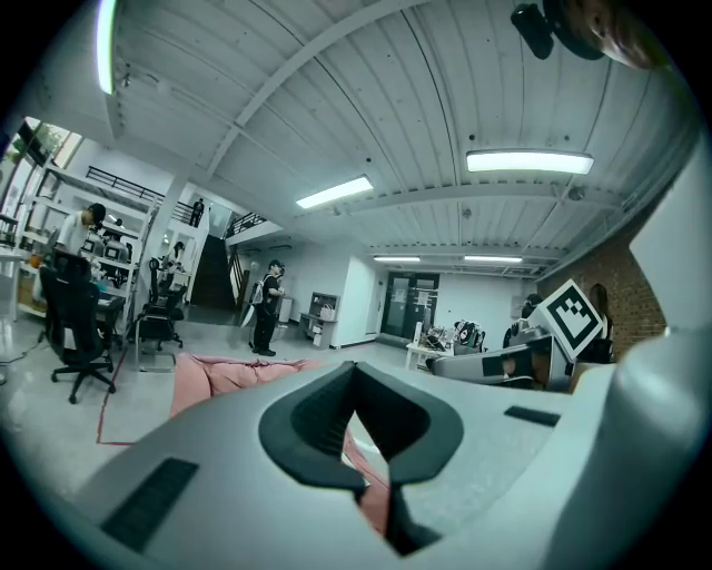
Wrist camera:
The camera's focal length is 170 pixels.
<question>Does the seat at [223, 376] appear deeper in the image than pixel [461, 334]? Yes or no?</question>
<answer>No</answer>
<question>Depth estimate for pixel [439, 262], please. I need it in feet.</question>
<answer>14.3 feet</answer>
